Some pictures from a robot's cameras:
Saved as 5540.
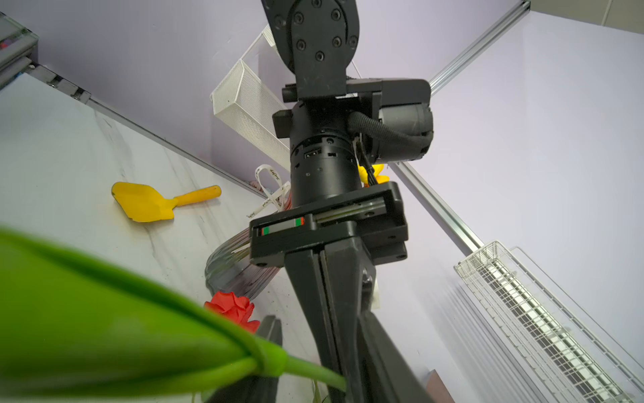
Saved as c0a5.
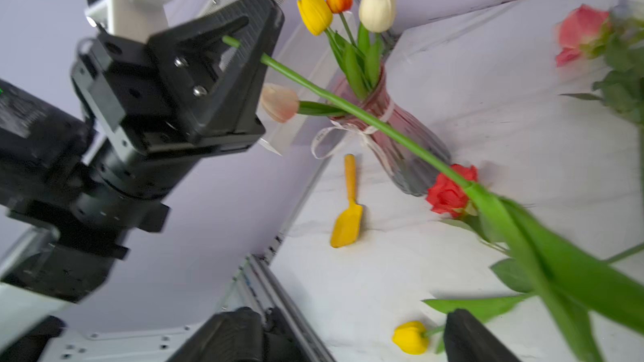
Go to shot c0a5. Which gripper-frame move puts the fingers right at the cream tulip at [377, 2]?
right by 3.4 centimeters, up by 10.5 centimeters, forward by 22.7 centimeters
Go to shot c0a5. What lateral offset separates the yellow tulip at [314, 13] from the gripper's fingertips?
left by 2.9 centimeters
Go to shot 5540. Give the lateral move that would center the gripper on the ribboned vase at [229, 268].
left by 13.7 centimeters
